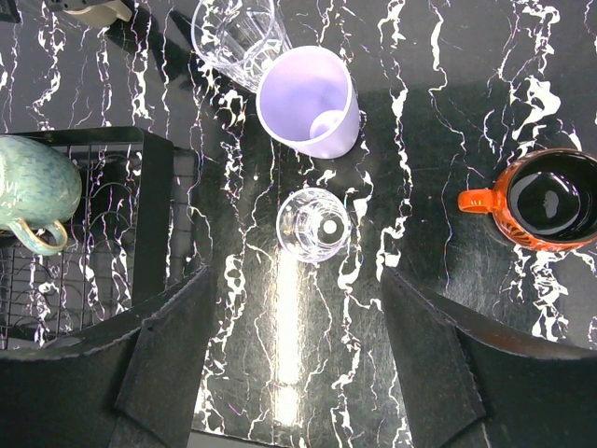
Left or right: where is the mug near <40, 181> relative to the jaws?
Answer:
Left.
How far does the orange handle near <473, 201> sit to either side of the jaws?
Answer:
13.8 centimeters to the right.
